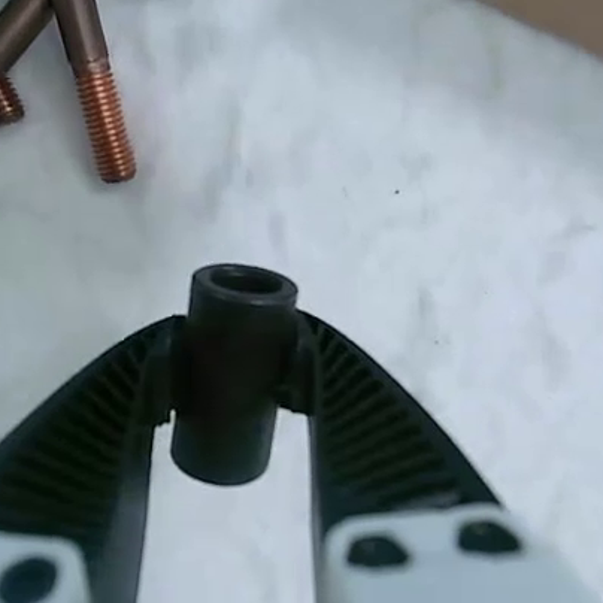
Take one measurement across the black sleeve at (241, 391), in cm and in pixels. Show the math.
Actual size: about 4.0 cm
Opposite edges: (240, 484), (243, 266)
Apparent size = sqrt((243 - 240)^2 + (484 - 266)^2) = 218 px
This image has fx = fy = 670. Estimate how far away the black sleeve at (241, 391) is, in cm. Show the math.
Distance from the camera = focal length * actual size / apparent size = 670 * 4.0 / 218 = 12.3 cm
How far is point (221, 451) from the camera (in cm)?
12.2
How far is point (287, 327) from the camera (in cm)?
11.8
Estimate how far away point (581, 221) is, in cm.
17.8
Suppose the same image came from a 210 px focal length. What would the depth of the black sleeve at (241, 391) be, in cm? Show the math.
Distance from the camera = focal length * actual size / apparent size = 210 * 4.0 / 218 = 3.9 cm
